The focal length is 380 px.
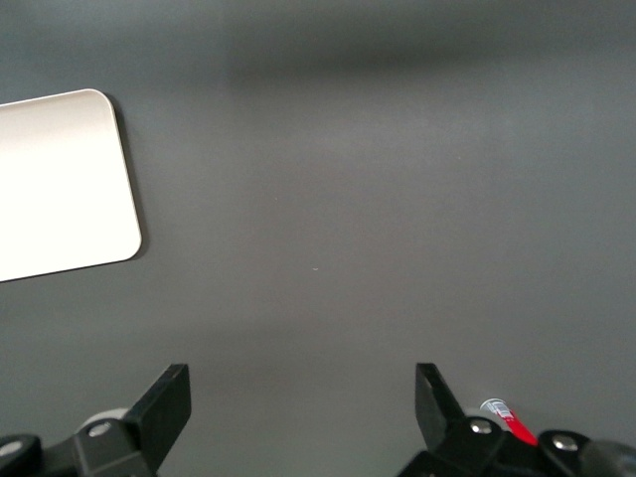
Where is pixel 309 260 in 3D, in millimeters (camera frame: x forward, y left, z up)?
(615, 21, -35)

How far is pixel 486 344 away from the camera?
629mm

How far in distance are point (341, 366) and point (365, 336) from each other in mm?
64

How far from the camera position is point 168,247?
2.016 feet

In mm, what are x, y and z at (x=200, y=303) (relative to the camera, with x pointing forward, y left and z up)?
(624, 200, -106)

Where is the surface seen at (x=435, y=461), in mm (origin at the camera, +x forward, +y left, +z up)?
(77, -23, -45)

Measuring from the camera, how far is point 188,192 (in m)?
0.605

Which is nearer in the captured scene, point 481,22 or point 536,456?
point 536,456

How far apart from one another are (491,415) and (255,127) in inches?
23.68

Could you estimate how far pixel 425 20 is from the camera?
0.578m

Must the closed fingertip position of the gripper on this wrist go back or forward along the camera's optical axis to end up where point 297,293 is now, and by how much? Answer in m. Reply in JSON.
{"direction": "forward", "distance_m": 0.466}

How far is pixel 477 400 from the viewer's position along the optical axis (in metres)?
0.639

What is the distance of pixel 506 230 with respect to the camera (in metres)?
0.610

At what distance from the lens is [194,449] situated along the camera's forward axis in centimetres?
65.0

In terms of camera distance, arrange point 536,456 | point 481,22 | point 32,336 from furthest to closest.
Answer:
point 32,336, point 481,22, point 536,456

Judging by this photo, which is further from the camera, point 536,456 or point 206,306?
point 206,306

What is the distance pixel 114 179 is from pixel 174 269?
0.558 feet

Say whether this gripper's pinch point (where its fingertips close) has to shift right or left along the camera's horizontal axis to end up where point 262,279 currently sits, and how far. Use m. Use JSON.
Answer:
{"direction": "left", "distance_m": 0.087}

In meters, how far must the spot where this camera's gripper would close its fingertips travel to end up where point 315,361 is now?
0.501

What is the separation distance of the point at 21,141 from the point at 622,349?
102.8 cm

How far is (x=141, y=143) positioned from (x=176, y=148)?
5.5 centimetres

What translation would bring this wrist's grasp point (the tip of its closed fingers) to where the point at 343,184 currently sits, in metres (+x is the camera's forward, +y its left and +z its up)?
(0.448, -0.042, 0.139)

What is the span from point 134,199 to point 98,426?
57.2 centimetres

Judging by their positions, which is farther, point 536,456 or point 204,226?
point 204,226

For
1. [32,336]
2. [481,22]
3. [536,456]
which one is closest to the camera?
[536,456]

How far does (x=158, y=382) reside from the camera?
0.409 feet

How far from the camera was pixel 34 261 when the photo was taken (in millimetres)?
615
